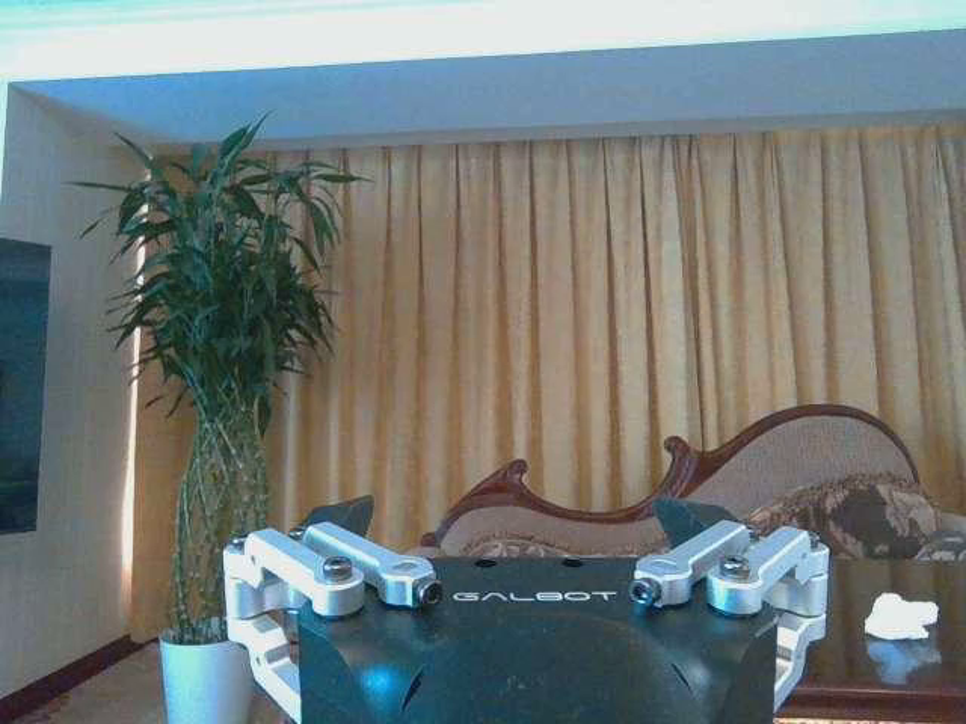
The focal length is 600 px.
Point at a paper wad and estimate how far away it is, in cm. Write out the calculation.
Location: (901, 614)
Endpoints: (901, 595), (901, 640)
Span in pixels = 640 - 595 = 45 px
Real span: about 4.2 cm
Depth = focal length * real span / span in pixels = 600 * 4.2 / 45 = 56.0 cm
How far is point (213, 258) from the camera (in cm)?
200.1
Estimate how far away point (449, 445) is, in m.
2.677
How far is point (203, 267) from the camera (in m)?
1.978
